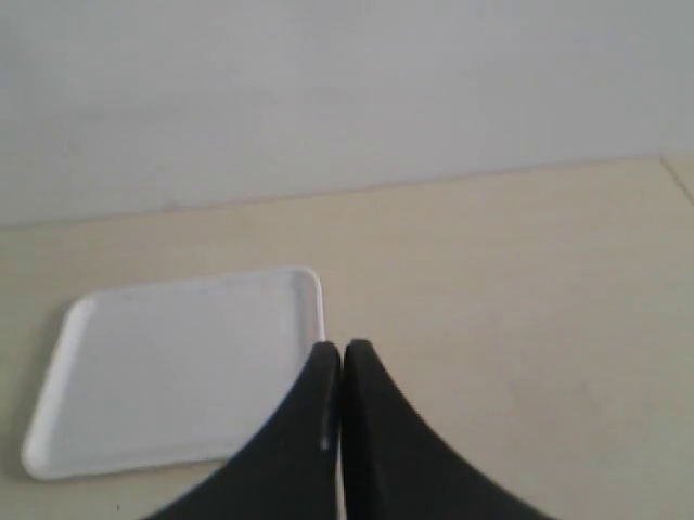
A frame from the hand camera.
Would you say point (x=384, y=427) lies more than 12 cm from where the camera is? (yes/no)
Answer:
no
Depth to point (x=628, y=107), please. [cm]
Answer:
62 cm
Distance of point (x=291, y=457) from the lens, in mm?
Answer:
73 mm
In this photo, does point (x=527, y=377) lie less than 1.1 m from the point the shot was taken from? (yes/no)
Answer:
yes
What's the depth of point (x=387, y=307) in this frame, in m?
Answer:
0.56 m
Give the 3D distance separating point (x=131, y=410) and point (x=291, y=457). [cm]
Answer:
48 cm
